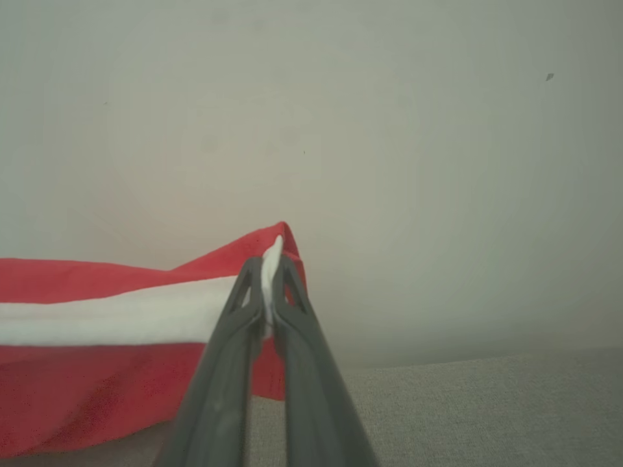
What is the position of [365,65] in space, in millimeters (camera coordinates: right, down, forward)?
(50, -157, 315)

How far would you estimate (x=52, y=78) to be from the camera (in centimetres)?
32.2

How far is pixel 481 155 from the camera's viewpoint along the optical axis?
0.342m

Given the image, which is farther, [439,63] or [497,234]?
[497,234]

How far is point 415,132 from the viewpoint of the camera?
336mm

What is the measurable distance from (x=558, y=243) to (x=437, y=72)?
0.761 ft

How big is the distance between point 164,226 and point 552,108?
428 millimetres

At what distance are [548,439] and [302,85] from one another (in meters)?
0.344

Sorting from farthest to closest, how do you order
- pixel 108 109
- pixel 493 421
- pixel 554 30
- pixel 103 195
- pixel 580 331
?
1. pixel 580 331
2. pixel 103 195
3. pixel 108 109
4. pixel 554 30
5. pixel 493 421

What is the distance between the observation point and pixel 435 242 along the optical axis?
0.377 m

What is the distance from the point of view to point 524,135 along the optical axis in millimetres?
334

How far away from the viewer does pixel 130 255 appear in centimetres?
39.5

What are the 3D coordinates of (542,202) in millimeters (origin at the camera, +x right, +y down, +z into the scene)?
(243, -32, 357)

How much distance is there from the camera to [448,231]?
0.372 meters

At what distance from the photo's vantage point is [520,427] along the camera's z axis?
21.4 centimetres

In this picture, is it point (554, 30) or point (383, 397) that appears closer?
point (383, 397)

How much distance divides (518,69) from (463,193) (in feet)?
0.393
